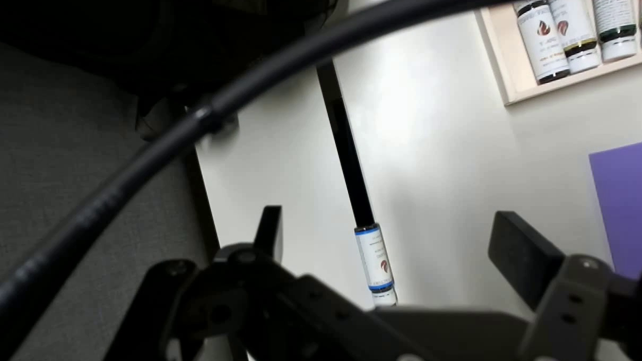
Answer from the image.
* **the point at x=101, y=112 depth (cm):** 36
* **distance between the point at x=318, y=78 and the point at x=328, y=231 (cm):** 16
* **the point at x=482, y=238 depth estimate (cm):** 36
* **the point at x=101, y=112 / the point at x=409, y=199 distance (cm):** 30
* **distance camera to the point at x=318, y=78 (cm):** 40
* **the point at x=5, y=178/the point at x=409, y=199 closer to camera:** point at x=5, y=178
